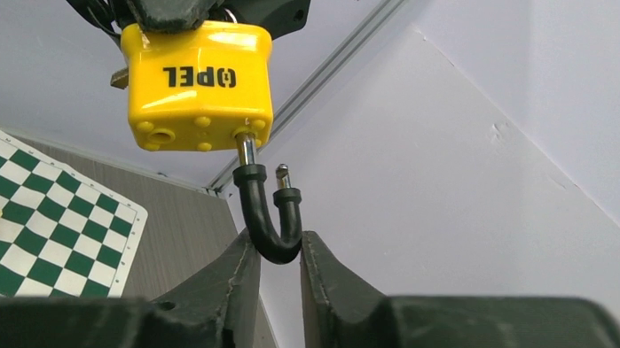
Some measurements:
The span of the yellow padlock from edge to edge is 4cm.
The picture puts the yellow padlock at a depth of 12cm.
